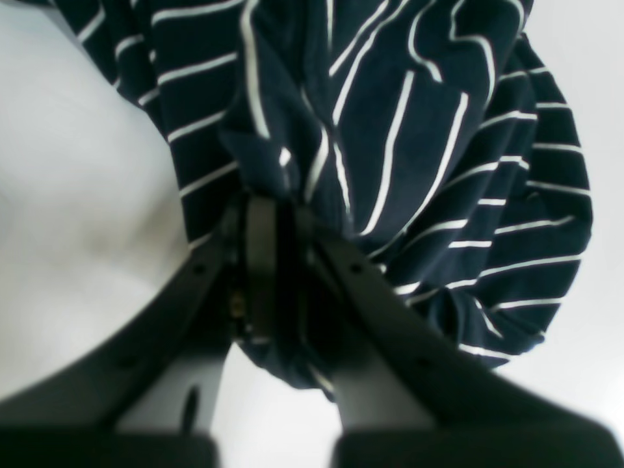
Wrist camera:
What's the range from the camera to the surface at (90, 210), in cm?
17.4
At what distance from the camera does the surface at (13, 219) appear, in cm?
16.3
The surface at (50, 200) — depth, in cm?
16.8
